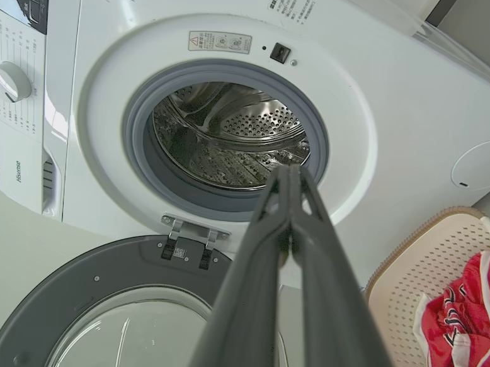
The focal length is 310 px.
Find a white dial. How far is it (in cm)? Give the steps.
Location: (14, 82)
Edge pixels: (2, 63), (22, 98)
Apparent size = √((22 - 2)² + (98 - 63)²) = 40 px
Actual size ≈ 5.2 cm
Distance = focal length × actual size / apparent size = 310 × 5.2 / 40 = 40.3 cm
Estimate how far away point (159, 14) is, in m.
0.371
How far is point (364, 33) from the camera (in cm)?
38.1
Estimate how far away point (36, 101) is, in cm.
45.7
